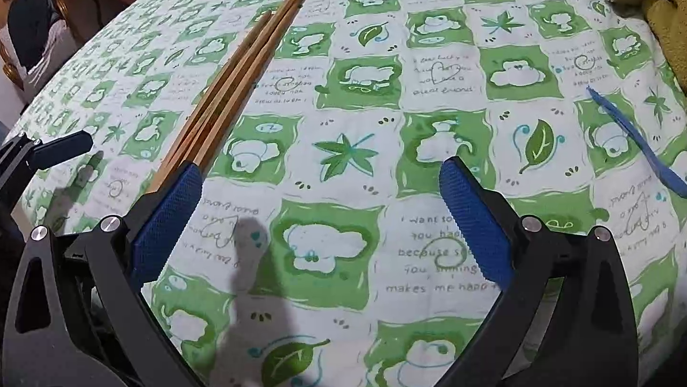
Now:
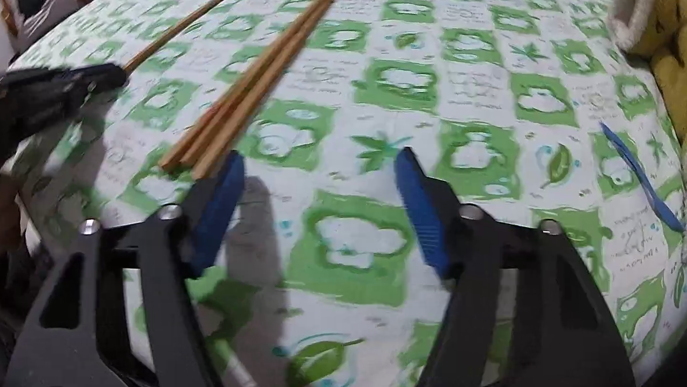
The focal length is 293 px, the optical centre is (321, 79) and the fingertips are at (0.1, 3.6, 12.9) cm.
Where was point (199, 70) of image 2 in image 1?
[180, 98]
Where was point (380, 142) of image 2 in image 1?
[343, 145]
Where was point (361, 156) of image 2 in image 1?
[324, 162]
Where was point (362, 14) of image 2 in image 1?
[328, 14]
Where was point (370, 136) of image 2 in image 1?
[333, 140]
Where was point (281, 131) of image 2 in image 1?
[251, 147]
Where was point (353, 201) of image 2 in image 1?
[316, 208]
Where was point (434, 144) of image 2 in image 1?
[397, 140]
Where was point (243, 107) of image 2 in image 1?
[215, 128]
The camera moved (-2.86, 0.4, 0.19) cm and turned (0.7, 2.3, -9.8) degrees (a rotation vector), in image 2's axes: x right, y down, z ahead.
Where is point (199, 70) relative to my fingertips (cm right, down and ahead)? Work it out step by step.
Same point in image 1: (180, 98)
Lens distortion: too large to triangulate
Estimated depth ≈ 19.7 cm
Right of the camera ≈ -8.7 cm
Down from the camera ≈ -0.6 cm
From the fingertips = (right, down, depth) − fingertips = (-8.7, -0.6, 19.7) − (0.1, 3.6, 12.9) = (-8.8, -4.2, 6.8) cm
Between the fingers? no
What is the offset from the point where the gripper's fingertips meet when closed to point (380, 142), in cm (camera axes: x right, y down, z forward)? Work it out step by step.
Same point in image 1: (343, 145)
Lens distortion: small
Without the rotation = (343, 145) rotated by (-0.7, -2.3, 9.8) degrees = (319, 150)
Parallax in x = 319 − 380 = -61 px
Pixels from centre = 319 − 321 = -2 px
Depth = (focal length × move right − pixels from centre × move ahead) / parallax = (293 × (-2.86) − (-2) × 0.19) / (-61) = (-837.98 − (-0.38)) / (-61) = -837.6 / (-61) = 13.7 cm
Right of the camera ≈ 2.9 cm
Down from the camera ≈ 3.0 cm
From the fingertips = (right, down, depth) − fingertips = (2.9, 3.0, 13.7) − (0.1, 3.6, 12.9) = (2.8, -0.6, 0.8) cm
Between the fingers? maybe
